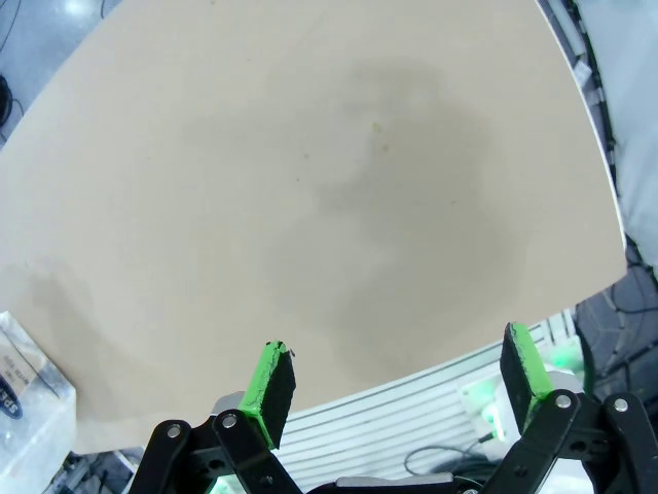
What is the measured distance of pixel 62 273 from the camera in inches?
18.84

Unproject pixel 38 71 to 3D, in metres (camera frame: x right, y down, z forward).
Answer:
(-1.493, -0.978, 1.367)

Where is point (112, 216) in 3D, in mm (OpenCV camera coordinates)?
(-275, -54, 434)

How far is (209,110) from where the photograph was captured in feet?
1.248

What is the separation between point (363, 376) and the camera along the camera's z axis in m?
0.436

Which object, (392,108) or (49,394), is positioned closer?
(392,108)

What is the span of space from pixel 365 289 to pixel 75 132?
43.6cm

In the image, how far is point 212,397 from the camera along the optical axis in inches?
18.93

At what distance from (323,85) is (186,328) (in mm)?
335

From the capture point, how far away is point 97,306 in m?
0.479

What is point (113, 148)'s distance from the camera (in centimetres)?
40.9

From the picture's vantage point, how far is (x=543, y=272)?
0.372 meters

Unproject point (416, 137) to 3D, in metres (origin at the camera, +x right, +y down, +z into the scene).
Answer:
(0.094, -0.122, 0.357)

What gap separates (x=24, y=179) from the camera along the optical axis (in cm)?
45.3

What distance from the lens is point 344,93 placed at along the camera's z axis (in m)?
0.356

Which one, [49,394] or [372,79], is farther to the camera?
[49,394]

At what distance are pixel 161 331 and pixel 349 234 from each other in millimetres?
283

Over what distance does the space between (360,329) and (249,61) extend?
1.058ft

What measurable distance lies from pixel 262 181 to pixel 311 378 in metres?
0.241

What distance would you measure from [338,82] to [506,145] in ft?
0.603
